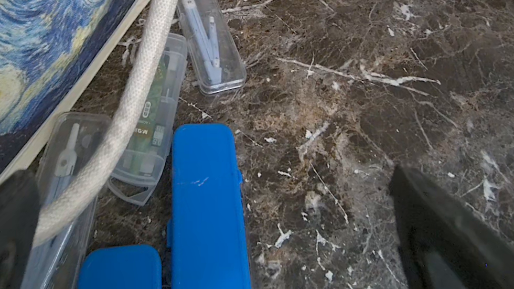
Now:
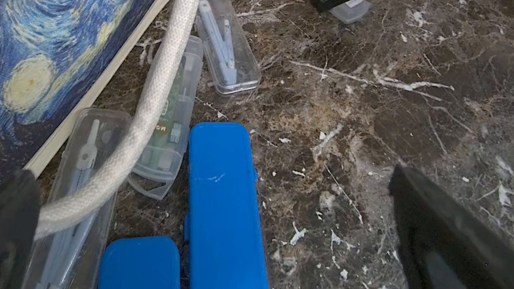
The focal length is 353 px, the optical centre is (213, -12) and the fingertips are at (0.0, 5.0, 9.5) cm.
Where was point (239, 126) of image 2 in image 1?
[224, 127]
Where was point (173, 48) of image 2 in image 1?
[150, 51]
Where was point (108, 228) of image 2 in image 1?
[87, 237]
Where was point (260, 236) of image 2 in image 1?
[245, 239]
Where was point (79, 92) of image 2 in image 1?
[54, 99]
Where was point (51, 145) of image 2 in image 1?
[25, 156]
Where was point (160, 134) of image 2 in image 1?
[142, 137]
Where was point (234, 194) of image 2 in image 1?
[218, 197]
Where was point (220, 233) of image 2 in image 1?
[203, 239]
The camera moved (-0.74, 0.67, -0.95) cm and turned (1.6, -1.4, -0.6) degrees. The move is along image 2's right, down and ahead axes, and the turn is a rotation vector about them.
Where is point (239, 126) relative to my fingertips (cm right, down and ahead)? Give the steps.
Match in image 1: (224, 127)
Lens distortion: small
Corrected for the turn = (224, 127) rotated by (-1.6, 1.4, 0.6) degrees = (231, 139)
Parallax in y = 139 − 126 = 13 px
Pixels from centre = 139 − (-12) = 151 px
Depth = (focal length × move down − pixels from centre × move ahead) / parallax = (353 × 0.67 − 151 × (-0.95)) / 13 = (236.51 − (-143.45)) / 13 = 379.96 / 13 = 29.2 cm
Right of the camera ≈ 2.1 cm
Down from the camera ≈ 10.7 cm
Offset = (right, down, depth) − fingertips = (2.1, 10.7, 29.2) − (0.0, 5.0, 9.5) = (2.1, 5.7, 19.7) cm
Between the fingers? no
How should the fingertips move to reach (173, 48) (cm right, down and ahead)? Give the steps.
Match in image 1: (150, 51)
Lens distortion: small
Corrected for the turn = (150, 51) rotated by (-1.6, 1.4, 0.6) degrees = (158, 60)
Parallax in x = 158 − 173 = -15 px
Pixels from centre = 158 − 213 = -55 px
Depth = (focal length × move right − pixels from centre × move ahead) / parallax = (353 × (-0.74) − (-55) × (-0.95)) / (-15) = (-261.22 − 52.25) / (-15) = -313.47 / (-15) = 20.9 cm
Right of the camera ≈ -2.4 cm
Down from the camera ≈ 3.3 cm
Offset = (right, down, depth) − fingertips = (-2.4, 3.3, 20.9) − (0.0, 5.0, 9.5) = (-2.4, -1.7, 11.4) cm
Between the fingers? no
